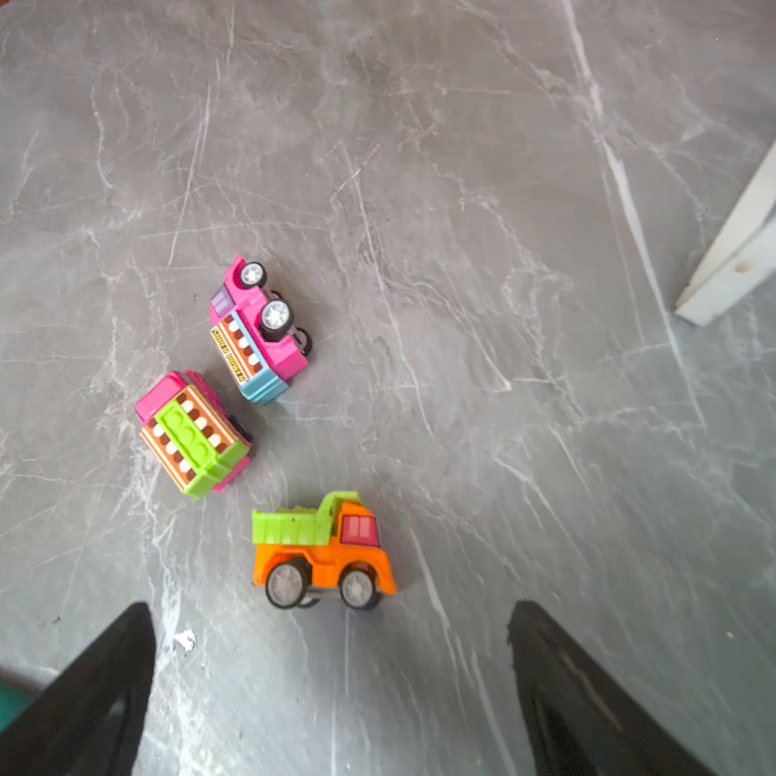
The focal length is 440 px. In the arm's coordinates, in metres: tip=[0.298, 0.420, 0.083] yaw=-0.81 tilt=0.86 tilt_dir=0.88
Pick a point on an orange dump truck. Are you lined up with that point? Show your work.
Orange dump truck: at (321, 550)
Going straight down, the gripper lands at: (345, 606)
Error right in the picture: about -0.008 m
Error up in the picture: about 0.015 m
Picture right, in the arm's axes = (cos(yaw), sin(yaw)) = (cos(-0.81), sin(-0.81)) = (0.689, -0.724)
Picture up, in the arm's axes = (-sin(yaw), cos(yaw)) = (0.724, 0.689)
Move = error right * picture right + error up * picture up = -0.008 * (0.689, -0.724) + 0.015 * (0.724, 0.689) = (0.005, 0.016) m
Target = tip + move = (0.298, 0.420) + (0.005, 0.016) = (0.303, 0.436) m
Distance to move = sqrt(0.005^2 + 0.016^2) = 0.017 m
Lined up (within 0.02 m)? 0.017 < 0.02, so yes
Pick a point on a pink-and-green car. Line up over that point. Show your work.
Pink-and-green car: at (193, 434)
Going straight down, the gripper lands at: (345, 606)
Error right in the picture: about -0.051 m
Error up in the picture: about 0.050 m
Picture right, in the arm's axes = (cos(yaw), sin(yaw)) = (cos(-0.81), sin(-0.81)) = (0.689, -0.724)
Picture up, in the arm's axes = (-sin(yaw), cos(yaw)) = (0.724, 0.689)
Move = error right * picture right + error up * picture up = -0.051 * (0.689, -0.724) + 0.050 * (0.724, 0.689) = (0.001, 0.071) m
Target = tip + move = (0.298, 0.420) + (0.001, 0.071) = (0.299, 0.491) m
Distance to move = sqrt(0.001^2 + 0.071^2) = 0.071 m
Lined up already (within 0.02 m)? 0.071 >= 0.02, so no
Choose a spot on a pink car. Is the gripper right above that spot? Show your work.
Pink car: at (257, 328)
Going straight down, the gripper lands at: (345, 606)
Error right in the picture: about -0.033 m
Error up in the picture: about 0.091 m
Picture right, in the arm's axes = (cos(yaw), sin(yaw)) = (cos(-0.81), sin(-0.81)) = (0.689, -0.724)
Picture up, in the arm's axes = (-sin(yaw), cos(yaw)) = (0.724, 0.689)
Move = error right * picture right + error up * picture up = -0.033 * (0.689, -0.724) + 0.091 * (0.724, 0.689) = (0.043, 0.087) m
Target = tip + move = (0.298, 0.420) + (0.043, 0.087) = (0.341, 0.507) m
Distance to move = sqrt(0.043^2 + 0.087^2) = 0.097 m
Lined up (within 0.02 m)? 0.097 >= 0.02, so no
